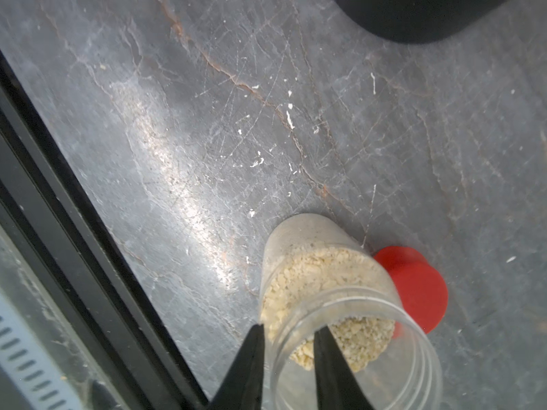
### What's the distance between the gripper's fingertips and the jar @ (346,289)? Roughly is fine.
approx 3 cm

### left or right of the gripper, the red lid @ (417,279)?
Right, I think.

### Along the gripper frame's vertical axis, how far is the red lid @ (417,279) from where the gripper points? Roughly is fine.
Move 5 cm down.

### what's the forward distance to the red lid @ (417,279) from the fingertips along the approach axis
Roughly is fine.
It's 8 cm.

